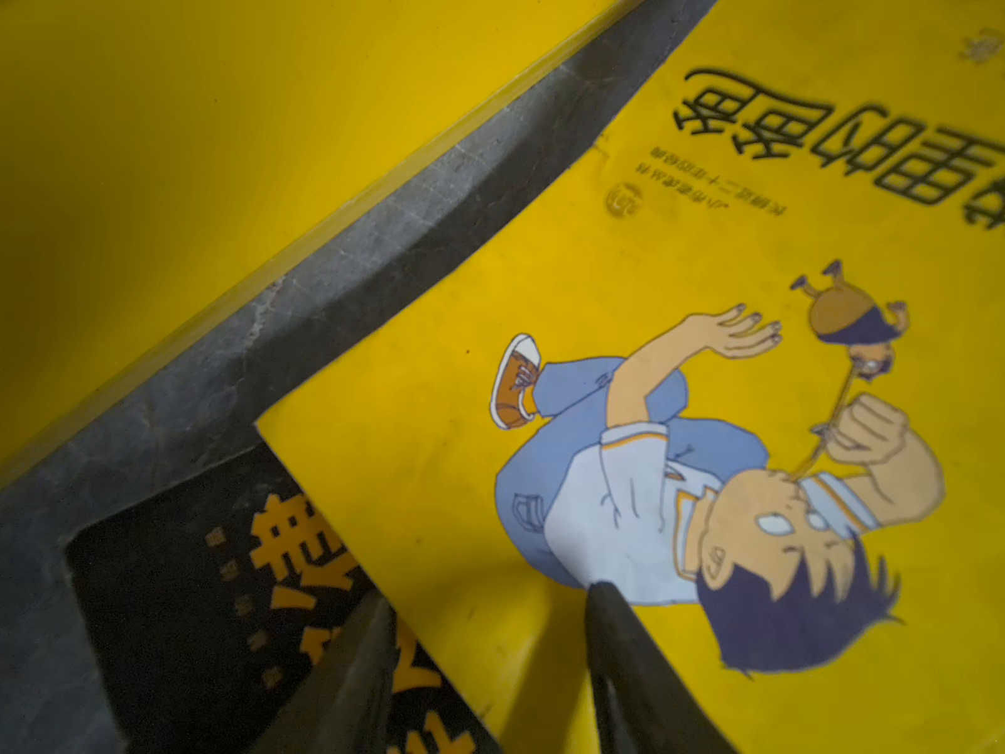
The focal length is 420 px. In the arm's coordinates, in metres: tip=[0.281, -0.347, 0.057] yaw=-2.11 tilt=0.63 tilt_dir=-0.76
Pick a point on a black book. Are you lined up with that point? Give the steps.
Black book: at (186, 588)
Going straight down, the gripper lands at: (479, 616)
Offset right in the image ≈ -0.063 m
Offset up in the image ≈ 0.006 m
Image right, in the arm's axes = (cos(yaw), sin(yaw)) = (cos(-2.11), sin(-2.11)) = (-0.513, -0.858)
Image up, in the arm's axes = (-sin(yaw), cos(yaw)) = (0.858, -0.513)
Move = offset right × image right + offset up × image up = -0.063 × (-0.513, -0.858) + 0.006 × (0.858, -0.513) = (0.037, 0.051) m
New position = tip + move = (0.281, -0.347) + (0.037, 0.051) = (0.318, -0.296) m
Length of the move = √(0.037² + 0.051²) = 0.063 m
Lined up (within 0.02 m)? 0.063 ≥ 0.02, so no
